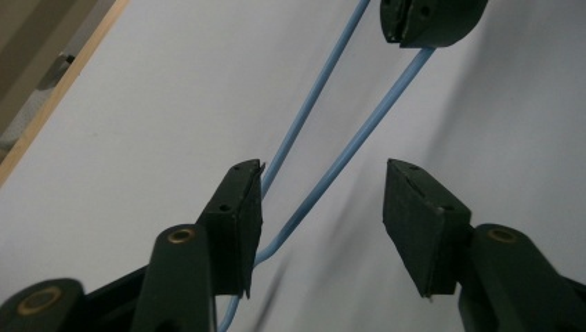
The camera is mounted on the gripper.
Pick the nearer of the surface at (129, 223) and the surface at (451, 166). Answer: It looks like the surface at (451, 166) is nearer.
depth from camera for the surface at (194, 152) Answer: Looks like 206 mm.
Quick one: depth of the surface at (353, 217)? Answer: The camera is 145 mm from the surface at (353, 217).
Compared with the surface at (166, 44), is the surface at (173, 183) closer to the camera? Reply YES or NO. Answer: YES
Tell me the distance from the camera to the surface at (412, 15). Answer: Roughly 87 mm from the viewpoint.
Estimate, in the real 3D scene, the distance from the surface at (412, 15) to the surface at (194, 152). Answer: Close to 161 mm.
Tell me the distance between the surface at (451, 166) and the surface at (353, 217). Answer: 50 mm or so.
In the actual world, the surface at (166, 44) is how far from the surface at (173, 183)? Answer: About 144 mm.
